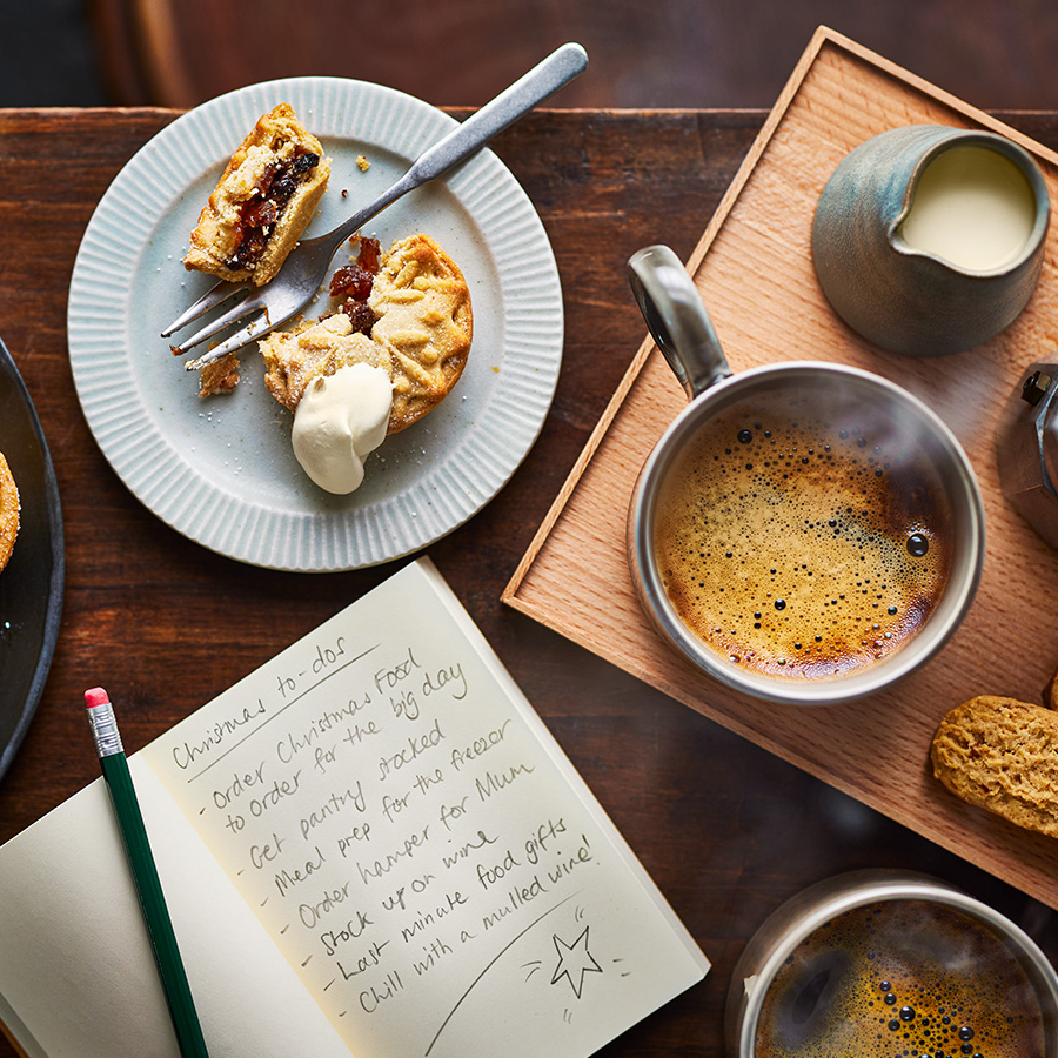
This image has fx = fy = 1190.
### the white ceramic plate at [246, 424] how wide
15.9 cm

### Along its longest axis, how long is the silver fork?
16.2 cm

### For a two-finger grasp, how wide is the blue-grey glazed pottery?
6.7 cm

